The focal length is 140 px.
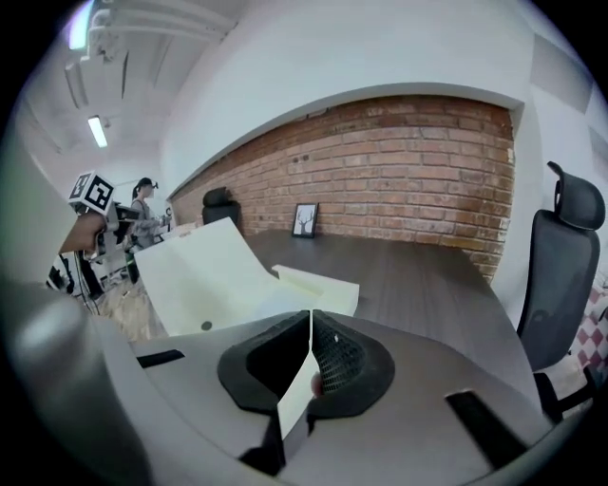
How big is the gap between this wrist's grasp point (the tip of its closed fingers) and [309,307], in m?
0.24

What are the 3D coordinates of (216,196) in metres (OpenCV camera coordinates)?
(-0.874, -0.428, 1.143)

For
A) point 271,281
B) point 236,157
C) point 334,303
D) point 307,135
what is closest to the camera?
point 334,303

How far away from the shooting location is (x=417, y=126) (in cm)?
42.0

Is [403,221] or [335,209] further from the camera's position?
[335,209]

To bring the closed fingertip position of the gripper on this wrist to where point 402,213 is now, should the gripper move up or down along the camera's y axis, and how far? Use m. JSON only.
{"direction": "up", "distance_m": 0.188}

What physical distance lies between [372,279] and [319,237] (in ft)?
1.41

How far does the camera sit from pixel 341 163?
2.147 ft

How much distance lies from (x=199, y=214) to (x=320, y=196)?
2022 millimetres

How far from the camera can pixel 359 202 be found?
0.68 m

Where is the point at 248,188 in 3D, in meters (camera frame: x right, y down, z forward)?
(-0.503, -0.435, 1.057)

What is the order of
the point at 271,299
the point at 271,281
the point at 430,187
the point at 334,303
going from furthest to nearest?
the point at 430,187 > the point at 271,281 > the point at 271,299 > the point at 334,303

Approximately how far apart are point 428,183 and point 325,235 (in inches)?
22.38

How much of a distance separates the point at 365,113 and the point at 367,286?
0.74 meters

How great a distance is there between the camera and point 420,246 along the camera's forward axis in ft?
1.80

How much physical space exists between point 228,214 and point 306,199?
2.629 ft

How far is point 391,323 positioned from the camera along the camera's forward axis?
0.806 feet

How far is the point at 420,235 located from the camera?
571 mm

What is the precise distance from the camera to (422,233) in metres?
0.56

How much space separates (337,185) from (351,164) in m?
0.13

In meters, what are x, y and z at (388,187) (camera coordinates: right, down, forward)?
(0.351, -0.251, 0.584)

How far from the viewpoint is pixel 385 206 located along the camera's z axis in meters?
0.62

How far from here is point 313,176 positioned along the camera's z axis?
2.474ft

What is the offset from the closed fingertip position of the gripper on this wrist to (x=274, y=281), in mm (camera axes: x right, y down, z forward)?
(-107, 67, 317)

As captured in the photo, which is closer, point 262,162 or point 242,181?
point 262,162

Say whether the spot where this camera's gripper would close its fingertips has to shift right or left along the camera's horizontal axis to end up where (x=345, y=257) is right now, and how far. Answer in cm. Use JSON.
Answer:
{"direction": "right", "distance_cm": 13.8}

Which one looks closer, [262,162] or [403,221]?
[403,221]
